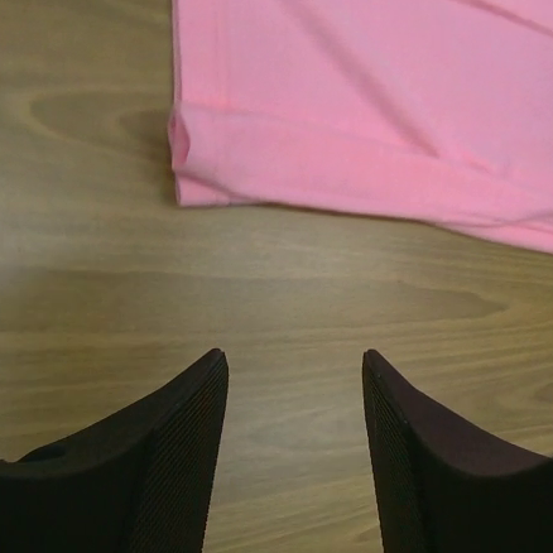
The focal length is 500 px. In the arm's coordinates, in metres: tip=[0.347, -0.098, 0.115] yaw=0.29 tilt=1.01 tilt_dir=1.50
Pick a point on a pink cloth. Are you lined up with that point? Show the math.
Pink cloth: pixel (538, 119)
Spot straight below the gripper: (202, 340)
Offset right in the image ≈ 0.233 m
Offset up in the image ≈ 0.144 m
Image right, in the arm's axes = (cos(yaw), sin(yaw)) = (cos(0.29), sin(0.29)) = (0.958, 0.286)
Image up, in the arm's axes = (-sin(yaw), cos(yaw)) = (-0.286, 0.958)
Move = offset right × image right + offset up × image up = 0.233 × (0.958, 0.286) + 0.144 × (-0.286, 0.958) = (0.182, 0.205) m
Goal = tip + move = (0.347, -0.098) + (0.182, 0.205) = (0.529, 0.107) m
Length of the move = √(0.182² + 0.205²) = 0.274 m
Lined up (within 0.02 m)? 0.274 ≥ 0.02, so no
